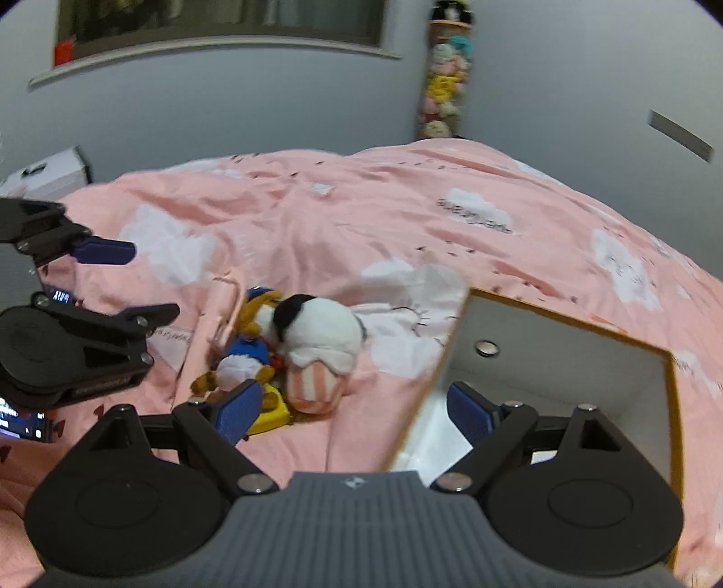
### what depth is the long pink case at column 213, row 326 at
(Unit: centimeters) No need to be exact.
32 cm

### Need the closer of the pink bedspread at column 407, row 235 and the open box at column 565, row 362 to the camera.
the open box

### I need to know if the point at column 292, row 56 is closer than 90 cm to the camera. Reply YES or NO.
NO

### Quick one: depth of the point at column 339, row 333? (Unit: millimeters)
313 mm

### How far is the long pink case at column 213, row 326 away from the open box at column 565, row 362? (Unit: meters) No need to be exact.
0.35 m

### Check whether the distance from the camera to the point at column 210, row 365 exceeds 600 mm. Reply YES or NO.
NO

